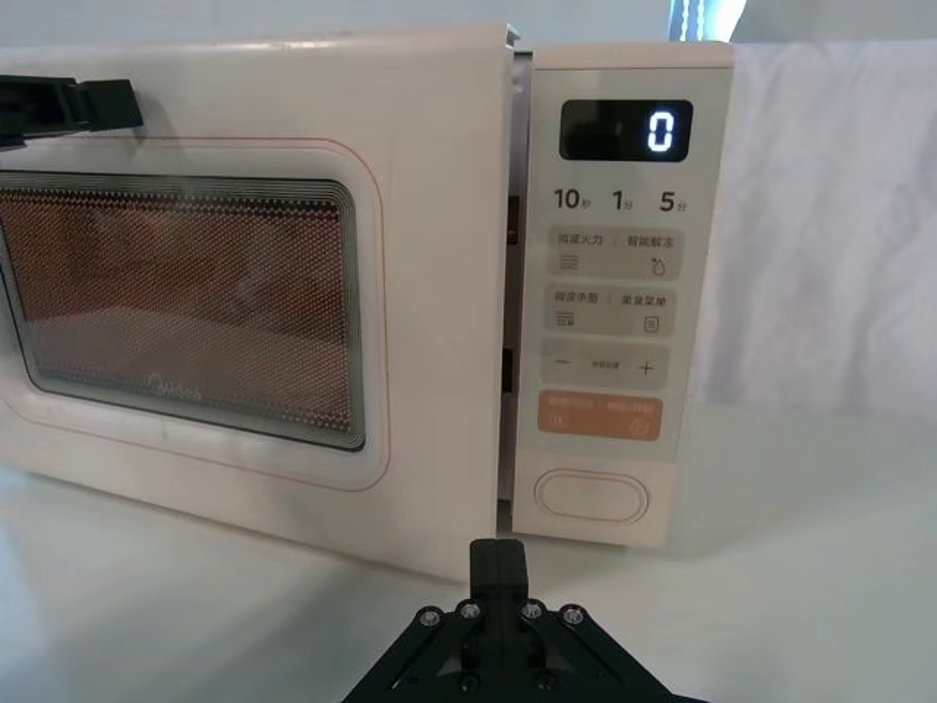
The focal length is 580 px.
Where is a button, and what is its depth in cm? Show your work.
Location: (592, 497)
Endpoints: (534, 490), (649, 501)
Size in the image = sqrt((649 - 534)**2 + (501 - 490)**2) = 116 px
Physical size ~ 5.8 cm
Distance = focal length * physical size / size in the image = 580 * 5.8 / 116 = 29.0 cm
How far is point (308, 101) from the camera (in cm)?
20.7
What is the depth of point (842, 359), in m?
0.54
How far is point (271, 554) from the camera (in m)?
0.31
